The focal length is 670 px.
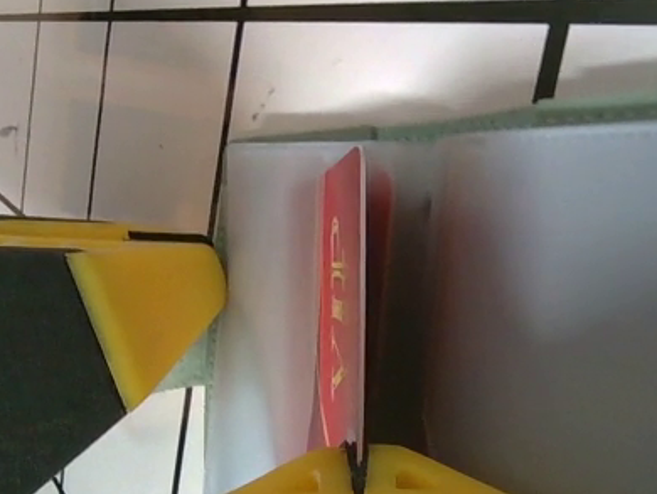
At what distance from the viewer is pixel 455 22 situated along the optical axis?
0.119 metres

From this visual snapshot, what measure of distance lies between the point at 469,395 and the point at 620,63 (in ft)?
0.178

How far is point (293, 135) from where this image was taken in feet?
0.517

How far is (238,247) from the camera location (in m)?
0.167

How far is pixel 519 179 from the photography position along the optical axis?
9.4 centimetres

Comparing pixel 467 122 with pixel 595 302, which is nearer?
pixel 595 302

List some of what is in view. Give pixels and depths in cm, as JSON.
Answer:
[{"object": "holder", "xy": [634, 338], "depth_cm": 8.0}, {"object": "red card", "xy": [344, 319], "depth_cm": 10.3}]

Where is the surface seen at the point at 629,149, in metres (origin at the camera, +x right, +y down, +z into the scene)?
(0.037, -0.012, 0.081)

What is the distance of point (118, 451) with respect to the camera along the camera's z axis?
24.0cm

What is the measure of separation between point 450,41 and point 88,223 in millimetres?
110

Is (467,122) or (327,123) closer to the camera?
(467,122)

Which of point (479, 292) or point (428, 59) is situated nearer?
point (479, 292)

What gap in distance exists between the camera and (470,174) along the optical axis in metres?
0.104

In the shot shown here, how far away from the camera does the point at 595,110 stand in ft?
0.312

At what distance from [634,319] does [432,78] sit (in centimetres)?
6.2

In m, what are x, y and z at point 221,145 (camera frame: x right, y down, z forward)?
(-0.030, -0.028, 0.185)

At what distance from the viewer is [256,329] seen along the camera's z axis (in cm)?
15.5

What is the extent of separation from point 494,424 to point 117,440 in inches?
7.11
